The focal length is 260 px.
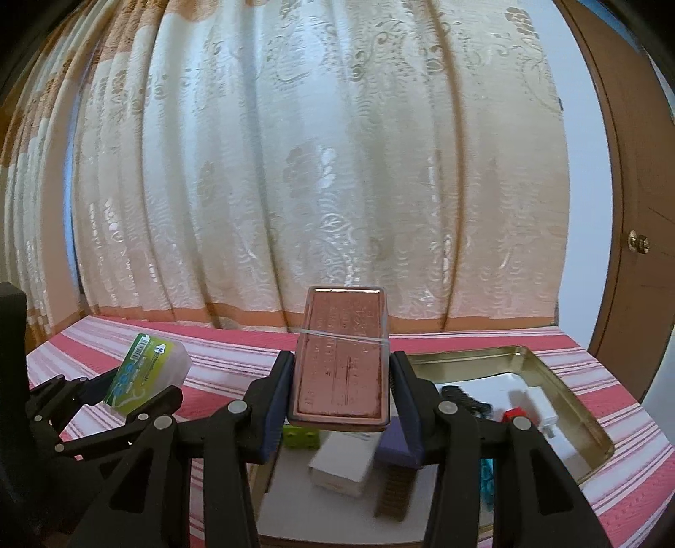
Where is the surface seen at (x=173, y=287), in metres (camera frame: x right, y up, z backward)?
(-0.317, 0.006, -0.420)

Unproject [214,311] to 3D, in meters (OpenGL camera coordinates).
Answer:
(-0.246, -0.042, -0.465)

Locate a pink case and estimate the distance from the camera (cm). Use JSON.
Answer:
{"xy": [344, 358], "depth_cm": 11.1}

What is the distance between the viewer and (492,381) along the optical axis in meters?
0.269

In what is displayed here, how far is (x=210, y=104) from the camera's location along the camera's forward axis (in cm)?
30.5

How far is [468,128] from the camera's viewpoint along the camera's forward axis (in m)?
0.275

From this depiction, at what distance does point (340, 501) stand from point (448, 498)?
159 millimetres

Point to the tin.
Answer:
(578,406)

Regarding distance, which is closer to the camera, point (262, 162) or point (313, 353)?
point (313, 353)

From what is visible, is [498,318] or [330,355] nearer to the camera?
[330,355]

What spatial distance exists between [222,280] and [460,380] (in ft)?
1.341

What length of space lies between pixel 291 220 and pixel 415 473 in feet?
1.175

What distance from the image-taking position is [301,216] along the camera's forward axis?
37.3 centimetres

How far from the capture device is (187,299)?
428mm

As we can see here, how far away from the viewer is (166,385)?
0.482 ft

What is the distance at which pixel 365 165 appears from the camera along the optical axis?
1.127 ft

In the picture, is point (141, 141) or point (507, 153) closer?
point (507, 153)

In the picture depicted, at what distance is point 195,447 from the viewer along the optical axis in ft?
0.205
